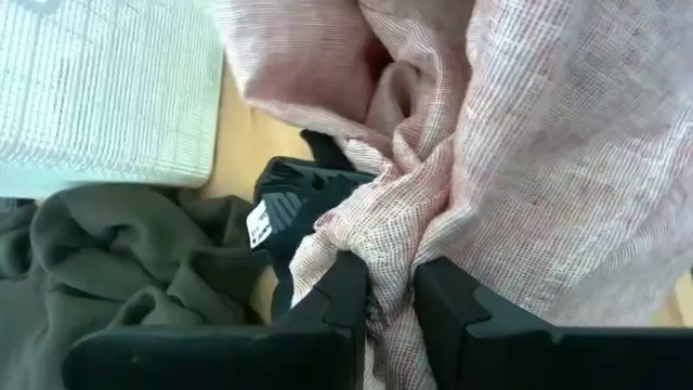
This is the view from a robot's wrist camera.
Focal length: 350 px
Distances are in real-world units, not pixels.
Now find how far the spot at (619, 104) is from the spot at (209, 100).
0.360 metres
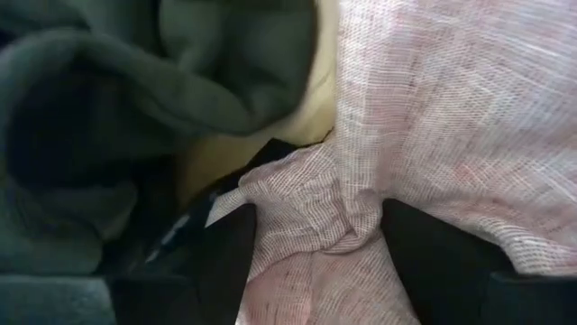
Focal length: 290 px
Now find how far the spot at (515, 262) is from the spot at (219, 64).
0.100 metres
